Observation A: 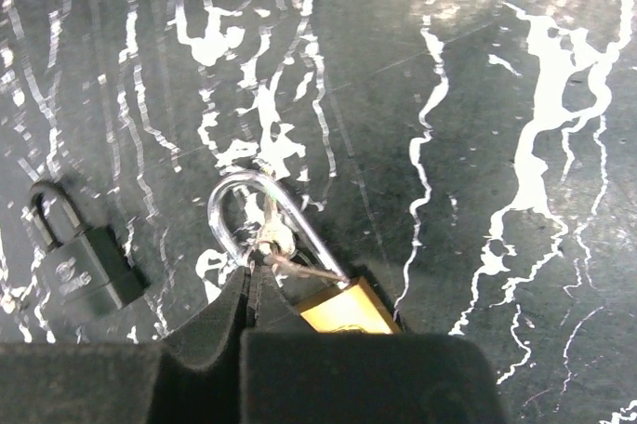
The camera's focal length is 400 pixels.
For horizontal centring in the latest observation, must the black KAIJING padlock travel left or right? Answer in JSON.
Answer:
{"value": "right"}
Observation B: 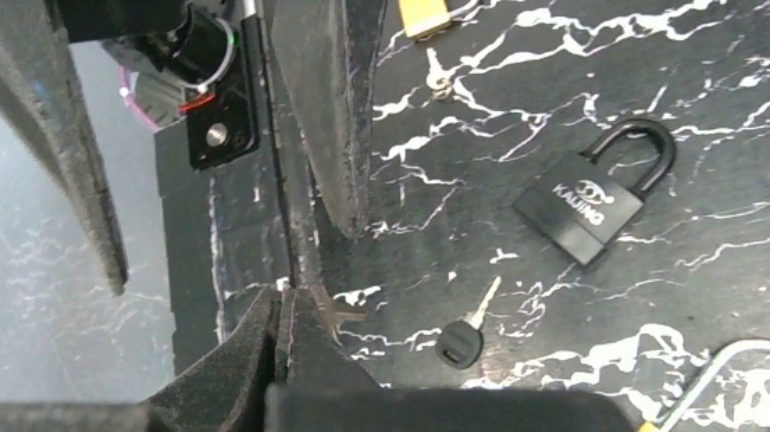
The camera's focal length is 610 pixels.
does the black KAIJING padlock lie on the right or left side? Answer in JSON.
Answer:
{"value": "right"}
